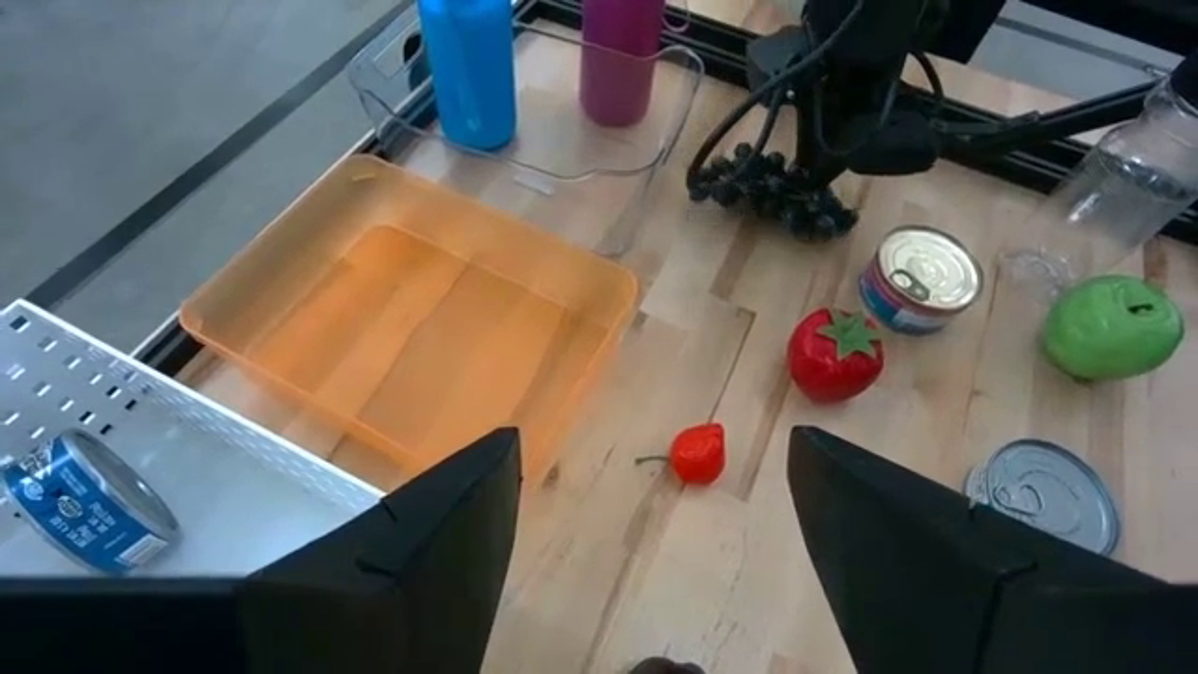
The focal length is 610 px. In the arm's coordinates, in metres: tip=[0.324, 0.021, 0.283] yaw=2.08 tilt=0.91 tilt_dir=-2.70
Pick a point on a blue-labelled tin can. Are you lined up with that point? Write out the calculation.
Blue-labelled tin can: pixel (77, 493)
Going straight down, the gripper lands at: (585, 640)
Error right in the image ≈ -0.262 m
Error up in the image ≈ 0.056 m
Image right, in the arm's axes = (cos(yaw), sin(yaw)) = (cos(2.08), sin(2.08)) = (-0.487, 0.873)
Image up, in the arm's axes = (-sin(yaw), cos(yaw)) = (-0.873, -0.487)
Move = error right * image right + error up * image up = -0.262 * (-0.487, 0.873) + 0.056 * (-0.873, -0.487) = (0.079, -0.256) m
Target = tip + move = (0.324, 0.021) + (0.079, -0.256) = (0.403, -0.235) m
Length of the move = sqrt(0.079^2 + (-0.256)^2) = 0.268 m
Lined up (within 0.02 m)? 0.268 >= 0.02, so no
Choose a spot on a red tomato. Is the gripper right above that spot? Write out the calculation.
Red tomato: pixel (833, 352)
Going straight down, the gripper lands at: (585, 640)
Error right in the image ≈ 0.165 m
Error up in the image ≈ 0.172 m
Image right, in the arm's axes = (cos(yaw), sin(yaw)) = (cos(2.08), sin(2.08)) = (-0.487, 0.873)
Image up, in the arm's axes = (-sin(yaw), cos(yaw)) = (-0.873, -0.487)
Move = error right * image right + error up * image up = 0.165 * (-0.487, 0.873) + 0.172 * (-0.873, -0.487) = (-0.231, 0.060) m
Target = tip + move = (0.324, 0.021) + (-0.231, 0.060) = (0.093, 0.081) m
Length of the move = sqrt((-0.231)^2 + 0.060^2) = 0.239 m
Lined up (within 0.02 m)? 0.239 >= 0.02, so no
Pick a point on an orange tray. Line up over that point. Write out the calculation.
Orange tray: pixel (418, 315)
Going straight down, the gripper lands at: (585, 640)
Error right in the image ≈ -0.134 m
Error up in the image ≈ 0.230 m
Image right, in the arm's axes = (cos(yaw), sin(yaw)) = (cos(2.08), sin(2.08)) = (-0.487, 0.873)
Image up, in the arm's axes = (-sin(yaw), cos(yaw)) = (-0.873, -0.487)
Move = error right * image right + error up * image up = -0.134 * (-0.487, 0.873) + 0.230 * (-0.873, -0.487) = (-0.136, -0.229) m
Target = tip + move = (0.324, 0.021) + (-0.136, -0.229) = (0.188, -0.208) m
Length of the move = sqrt((-0.136)^2 + (-0.229)^2) = 0.266 m
Lined up before moving (within 0.02 m)? 0.266 >= 0.02, so no
